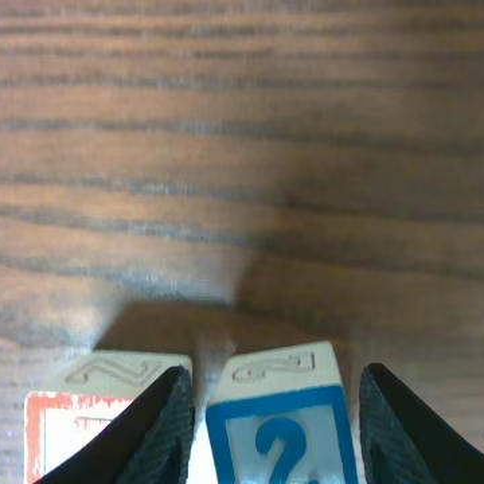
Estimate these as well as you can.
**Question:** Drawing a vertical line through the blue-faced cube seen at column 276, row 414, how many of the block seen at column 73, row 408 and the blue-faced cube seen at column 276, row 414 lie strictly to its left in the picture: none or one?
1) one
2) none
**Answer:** 1

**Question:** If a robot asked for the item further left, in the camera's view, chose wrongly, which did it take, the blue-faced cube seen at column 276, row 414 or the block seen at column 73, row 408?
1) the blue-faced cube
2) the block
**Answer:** 1

